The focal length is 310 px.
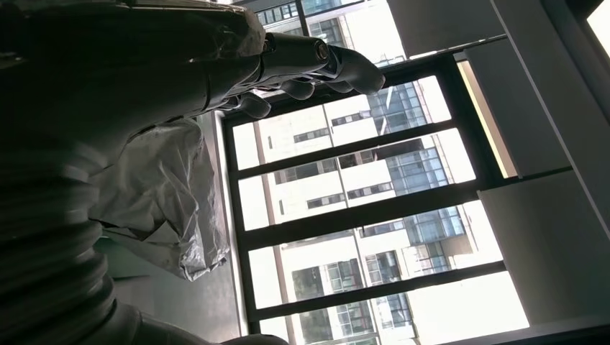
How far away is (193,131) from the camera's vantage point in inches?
12.52

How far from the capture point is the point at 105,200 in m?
0.215
